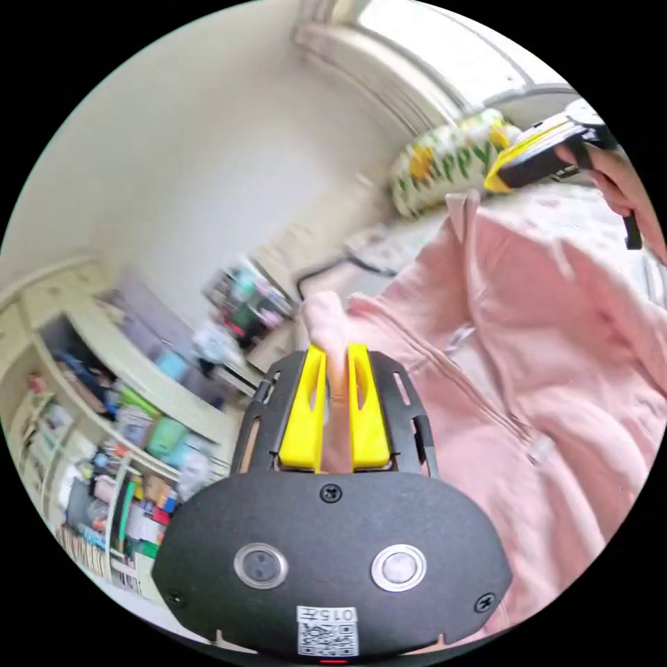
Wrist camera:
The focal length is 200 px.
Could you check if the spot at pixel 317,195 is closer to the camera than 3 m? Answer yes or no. Yes.
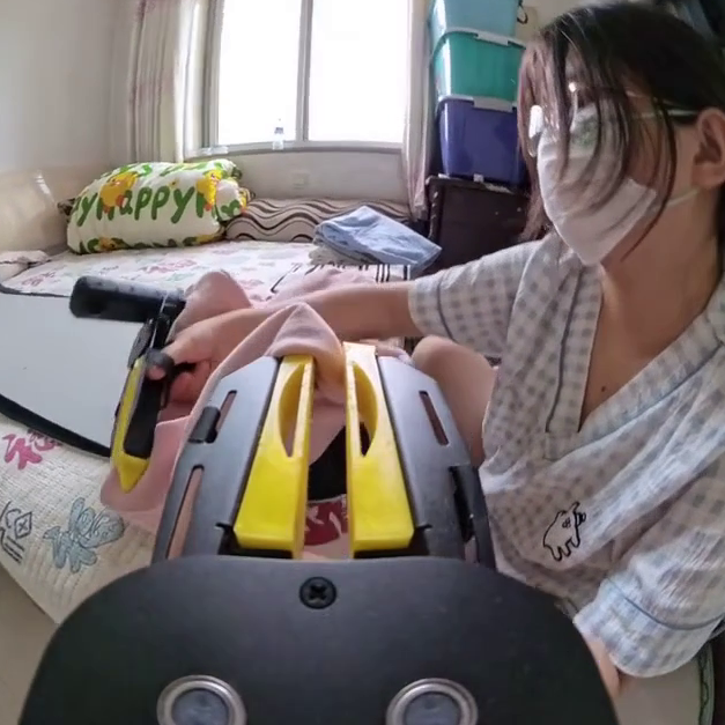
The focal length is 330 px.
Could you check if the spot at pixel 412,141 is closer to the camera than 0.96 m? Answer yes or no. No.
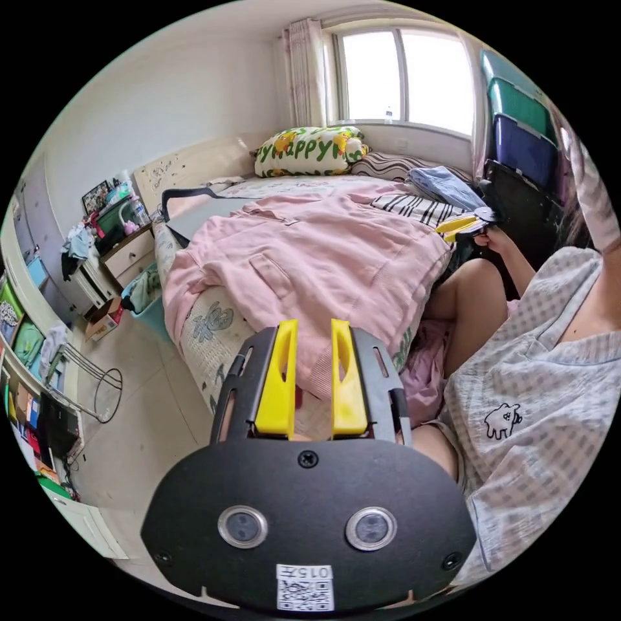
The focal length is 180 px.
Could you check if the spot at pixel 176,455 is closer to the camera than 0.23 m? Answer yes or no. No.
